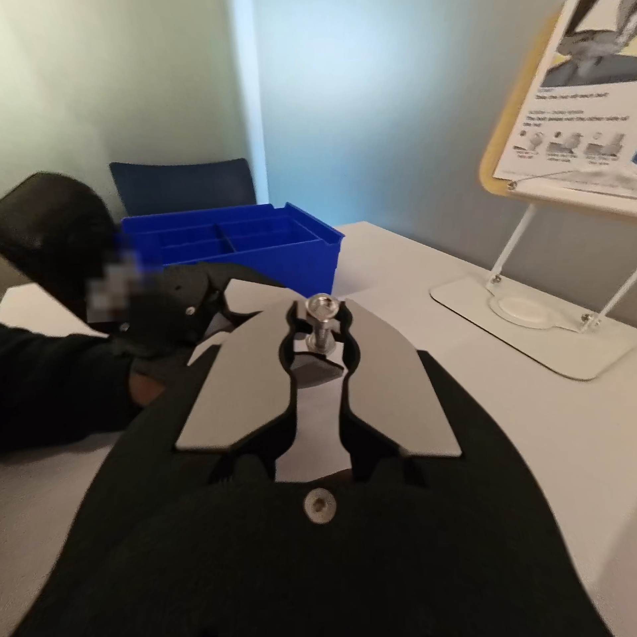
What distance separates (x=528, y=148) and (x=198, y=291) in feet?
1.567

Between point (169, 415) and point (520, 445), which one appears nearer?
point (169, 415)

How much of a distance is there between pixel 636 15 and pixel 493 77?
18.2cm

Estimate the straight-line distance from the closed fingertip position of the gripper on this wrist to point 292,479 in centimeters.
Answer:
15.6

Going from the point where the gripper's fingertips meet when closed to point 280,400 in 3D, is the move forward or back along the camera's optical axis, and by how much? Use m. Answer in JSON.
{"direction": "back", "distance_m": 0.070}

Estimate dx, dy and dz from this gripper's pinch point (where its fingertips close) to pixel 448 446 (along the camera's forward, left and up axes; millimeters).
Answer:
(-81, -31, -40)

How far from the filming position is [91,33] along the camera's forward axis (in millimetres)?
807

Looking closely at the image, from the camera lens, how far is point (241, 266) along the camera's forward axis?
0.651ft

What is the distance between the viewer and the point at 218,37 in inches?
38.18

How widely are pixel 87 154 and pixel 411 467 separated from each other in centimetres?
134.6

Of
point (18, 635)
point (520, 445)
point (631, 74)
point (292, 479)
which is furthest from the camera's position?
point (631, 74)

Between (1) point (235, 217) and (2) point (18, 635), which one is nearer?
(2) point (18, 635)

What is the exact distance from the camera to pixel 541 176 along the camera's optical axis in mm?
368

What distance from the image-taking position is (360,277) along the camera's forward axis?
0.496 metres

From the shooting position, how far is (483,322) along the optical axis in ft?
1.259

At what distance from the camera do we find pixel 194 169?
0.994 metres

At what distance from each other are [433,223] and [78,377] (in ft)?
2.161

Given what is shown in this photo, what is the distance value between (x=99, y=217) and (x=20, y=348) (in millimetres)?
164

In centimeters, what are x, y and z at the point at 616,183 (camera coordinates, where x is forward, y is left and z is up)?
(31.1, -34.8, 15.7)

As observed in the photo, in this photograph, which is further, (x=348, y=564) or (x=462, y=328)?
(x=462, y=328)

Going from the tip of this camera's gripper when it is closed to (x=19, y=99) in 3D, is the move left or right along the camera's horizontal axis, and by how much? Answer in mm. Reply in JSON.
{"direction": "left", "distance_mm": 890}

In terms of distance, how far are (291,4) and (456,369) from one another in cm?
110.7

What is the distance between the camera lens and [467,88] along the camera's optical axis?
1.564 feet

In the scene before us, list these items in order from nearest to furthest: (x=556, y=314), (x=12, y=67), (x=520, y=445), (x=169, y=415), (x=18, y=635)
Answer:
(x=18, y=635), (x=169, y=415), (x=520, y=445), (x=556, y=314), (x=12, y=67)

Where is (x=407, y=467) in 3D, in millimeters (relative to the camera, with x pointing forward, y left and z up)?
(63, -21, -35)

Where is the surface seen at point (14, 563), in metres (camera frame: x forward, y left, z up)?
(0.168, 0.191, -0.154)

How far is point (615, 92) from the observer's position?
0.998 ft
